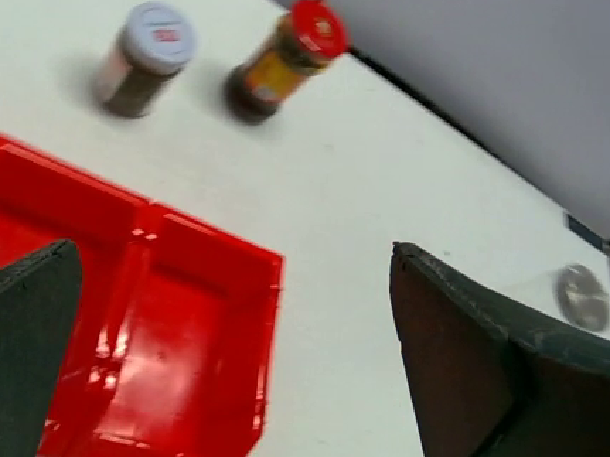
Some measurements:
how much to nudge the hand left or right for the red tray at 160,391
Answer in m. No need to be exact. Reply in plain English.
Answer:
That's 0.07 m left.
Is the fingertip distance to the jar at 154,47 shorter than 0.7 m? True or false?
Answer:
True.
The red tray: still ahead of the fingertips after they advance 0.2 m in the direction they face? True or false?
Answer:
False.
